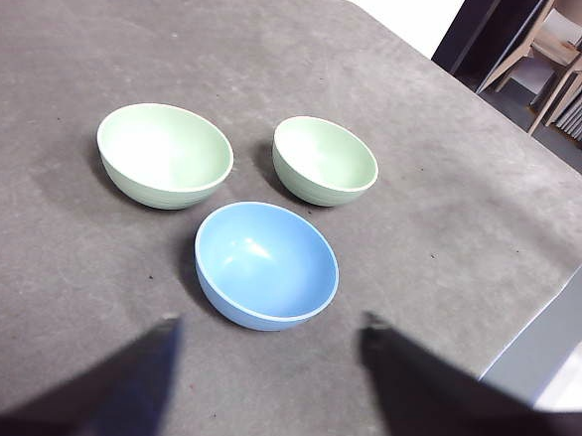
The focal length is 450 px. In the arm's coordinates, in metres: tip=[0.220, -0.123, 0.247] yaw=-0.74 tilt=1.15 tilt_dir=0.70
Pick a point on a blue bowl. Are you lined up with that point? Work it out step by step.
Blue bowl: at (267, 271)
Going straight down, the gripper lands: below the picture
Gap right in the picture ≈ 0.063 m
Gap up in the picture ≈ 0.226 m
Picture right, in the arm's axes = (cos(yaw), sin(yaw)) = (cos(-0.74), sin(-0.74)) = (0.738, -0.674)
Picture up, in the arm's axes = (-sin(yaw), cos(yaw)) = (0.674, 0.738)
Move = gap right · picture right + gap up · picture up = 0.063 · (0.738, -0.674) + 0.226 · (0.674, 0.738) = (0.199, 0.124) m
Goal = tip + move = (0.220, -0.123) + (0.199, 0.124) = (0.419, 0.001) m
Length of the move = √(0.199² + 0.124²) = 0.234 m
Lined up (within 0.02 m)? 0.234 ≥ 0.02, so no
